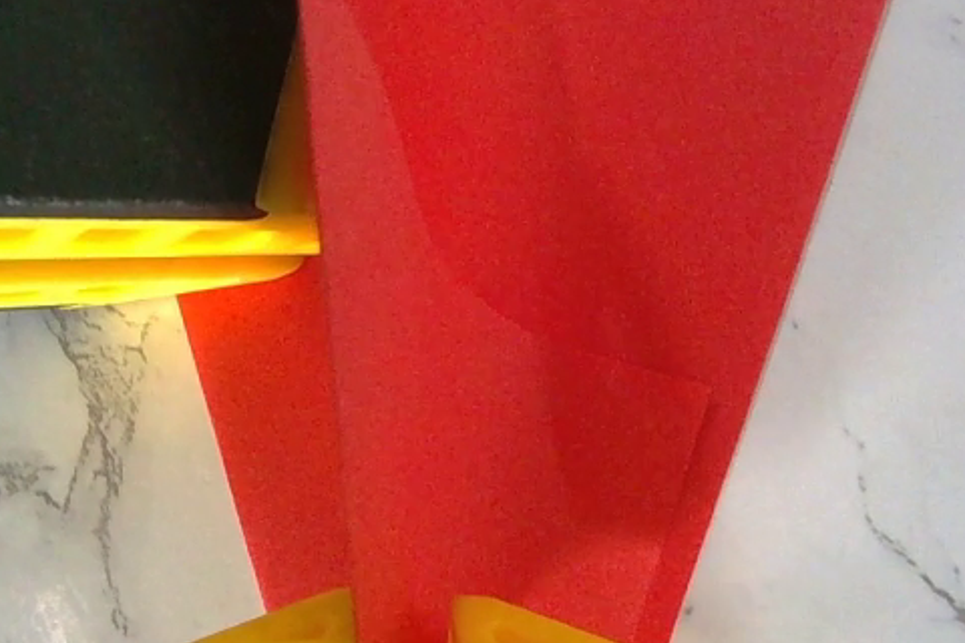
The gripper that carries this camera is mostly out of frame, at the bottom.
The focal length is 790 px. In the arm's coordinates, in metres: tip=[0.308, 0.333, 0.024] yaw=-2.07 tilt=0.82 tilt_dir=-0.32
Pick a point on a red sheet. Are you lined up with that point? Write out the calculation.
Red sheet: at (590, 49)
Spot straight below the gripper: (412, 633)
Error right in the picture ≈ 0.027 m
Error up in the picture ≈ 0.082 m
Picture right, in the arm's axes = (cos(yaw), sin(yaw)) = (cos(-2.07), sin(-2.07)) = (-0.479, -0.878)
Picture up, in the arm's axes = (-sin(yaw), cos(yaw)) = (0.878, -0.479)
Move = error right × picture right + error up × picture up = 0.027 × (-0.479, -0.878) + 0.082 × (0.878, -0.479) = (0.059, -0.063) m
New position = tip + move = (0.308, 0.333) + (0.059, -0.063) = (0.367, 0.270) m
Distance to move = √(0.059² + (-0.063)²) = 0.086 m
Lined up (within 0.02 m)? 0.086 ≥ 0.02, so no
